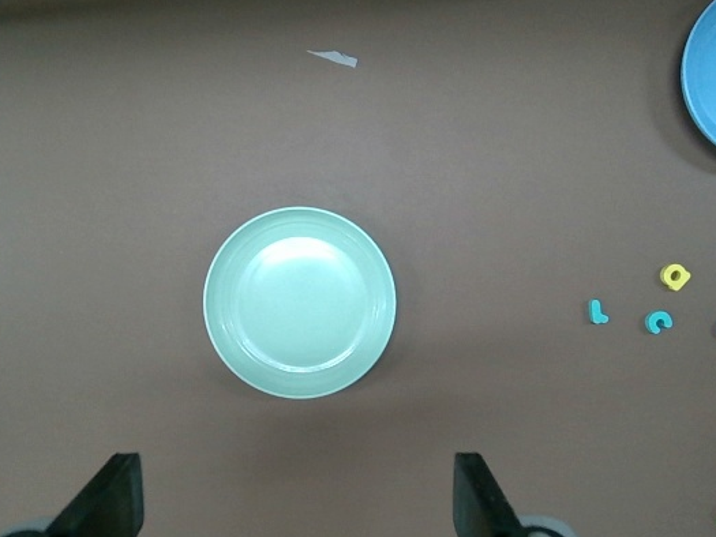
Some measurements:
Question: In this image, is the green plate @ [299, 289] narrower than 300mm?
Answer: yep

